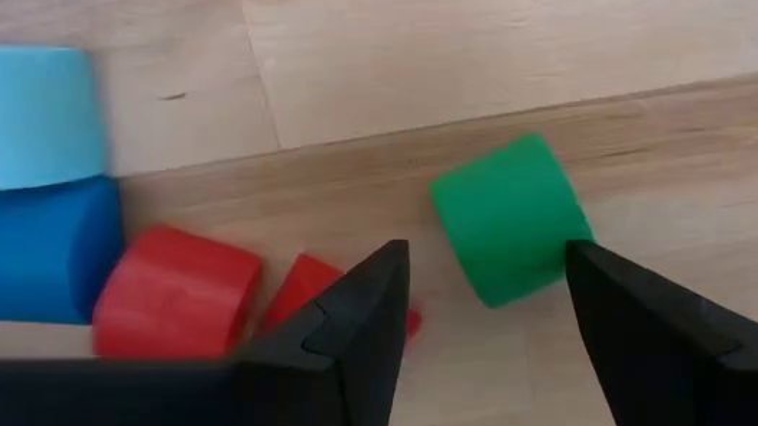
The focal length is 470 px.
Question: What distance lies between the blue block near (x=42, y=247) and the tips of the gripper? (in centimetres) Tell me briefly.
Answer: 9.8 cm.

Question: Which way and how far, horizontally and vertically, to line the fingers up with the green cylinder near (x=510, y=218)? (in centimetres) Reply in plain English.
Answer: 0.5 cm to the right and 1.1 cm up to line up with the green cylinder near (x=510, y=218).

